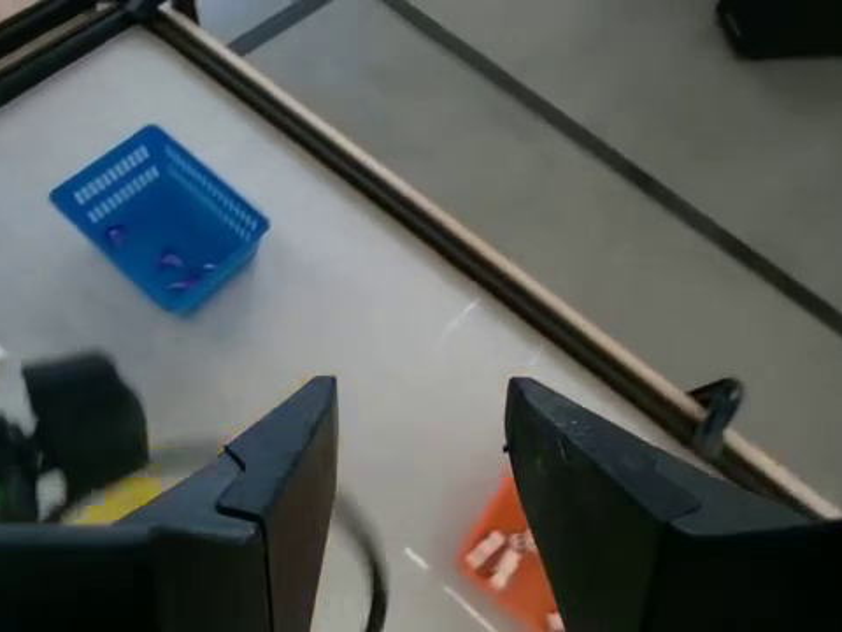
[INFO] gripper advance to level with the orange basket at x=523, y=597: 23 cm.
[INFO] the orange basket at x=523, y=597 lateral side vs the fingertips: Right.
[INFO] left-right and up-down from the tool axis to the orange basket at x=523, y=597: Right by 10 cm, down by 30 cm.
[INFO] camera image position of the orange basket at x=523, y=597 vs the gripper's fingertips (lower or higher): Lower.
